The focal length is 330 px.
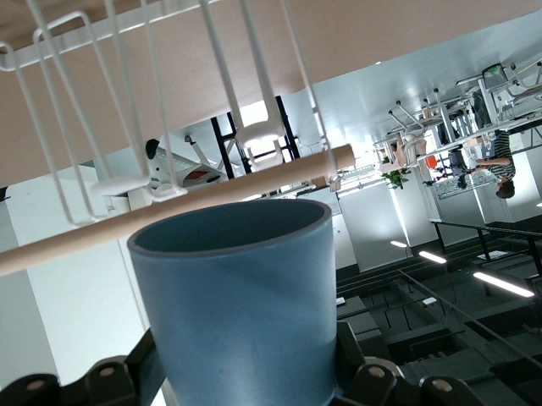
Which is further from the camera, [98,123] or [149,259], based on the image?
[98,123]

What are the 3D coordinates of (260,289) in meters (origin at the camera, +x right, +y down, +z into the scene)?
(-0.004, 0.023, 0.093)

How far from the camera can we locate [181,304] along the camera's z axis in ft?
0.312

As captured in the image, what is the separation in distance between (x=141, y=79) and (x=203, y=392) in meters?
0.358

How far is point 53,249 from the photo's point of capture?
7.52 inches

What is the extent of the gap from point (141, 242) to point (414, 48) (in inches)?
21.92

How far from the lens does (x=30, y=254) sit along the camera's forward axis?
0.632ft

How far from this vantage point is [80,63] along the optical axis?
1.002 ft

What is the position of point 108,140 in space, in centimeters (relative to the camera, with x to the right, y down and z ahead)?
(-25.9, -10.4, 51.2)

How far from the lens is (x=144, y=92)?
1.305 feet

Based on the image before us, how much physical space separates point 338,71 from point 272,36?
7.61 inches

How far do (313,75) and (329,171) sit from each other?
1.224 ft

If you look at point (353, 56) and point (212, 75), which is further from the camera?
point (353, 56)

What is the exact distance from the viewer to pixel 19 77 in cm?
28.5

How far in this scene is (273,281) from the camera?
0.093m

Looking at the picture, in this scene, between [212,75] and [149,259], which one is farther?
[212,75]

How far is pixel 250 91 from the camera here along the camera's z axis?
1.614ft

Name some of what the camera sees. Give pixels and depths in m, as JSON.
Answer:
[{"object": "cup", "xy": [241, 304], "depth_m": 0.093}]
